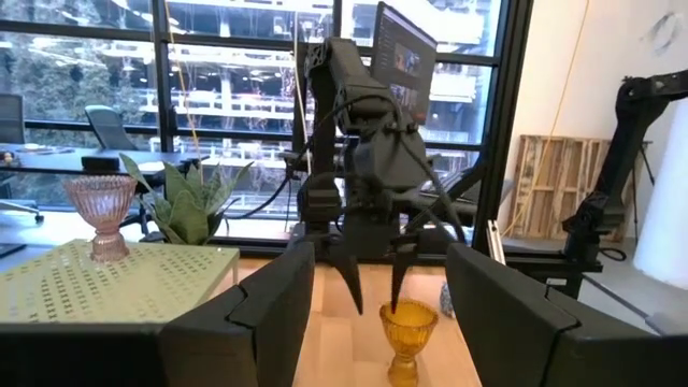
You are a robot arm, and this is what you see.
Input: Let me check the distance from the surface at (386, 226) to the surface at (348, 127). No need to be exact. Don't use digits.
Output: twelve centimetres
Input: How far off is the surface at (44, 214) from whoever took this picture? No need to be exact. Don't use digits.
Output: three hundred twelve centimetres
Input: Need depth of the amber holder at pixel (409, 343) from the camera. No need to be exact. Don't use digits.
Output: forty-one centimetres
